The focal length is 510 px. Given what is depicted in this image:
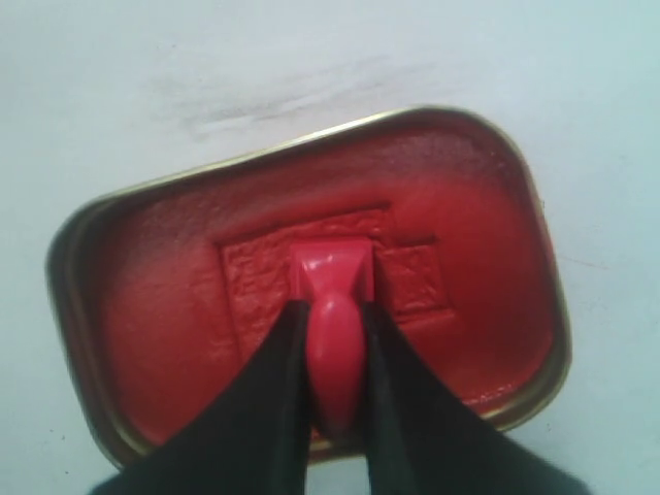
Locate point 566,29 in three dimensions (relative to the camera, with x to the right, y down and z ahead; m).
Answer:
(0.085, -0.069, 0.183)

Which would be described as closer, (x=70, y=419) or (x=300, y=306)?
(x=300, y=306)

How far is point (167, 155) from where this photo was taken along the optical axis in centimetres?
18.8

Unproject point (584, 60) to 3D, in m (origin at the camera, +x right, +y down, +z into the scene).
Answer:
(0.092, -0.059, 0.186)

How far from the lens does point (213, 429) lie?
7.2 cm

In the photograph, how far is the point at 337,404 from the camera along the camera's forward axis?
0.097m

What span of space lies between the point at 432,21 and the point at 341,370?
0.137 metres

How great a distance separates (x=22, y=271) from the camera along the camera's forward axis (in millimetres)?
198

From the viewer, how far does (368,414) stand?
9.9 cm

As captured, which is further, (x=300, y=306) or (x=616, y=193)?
(x=616, y=193)

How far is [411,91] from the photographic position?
187 mm

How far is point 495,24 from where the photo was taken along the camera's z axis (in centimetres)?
18.3

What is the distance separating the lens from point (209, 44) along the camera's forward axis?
0.181 m

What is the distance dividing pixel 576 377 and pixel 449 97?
127 mm

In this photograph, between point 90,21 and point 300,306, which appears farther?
point 90,21

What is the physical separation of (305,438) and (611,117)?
16.2 cm

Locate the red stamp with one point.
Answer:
(331, 270)

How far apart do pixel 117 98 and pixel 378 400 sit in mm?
154
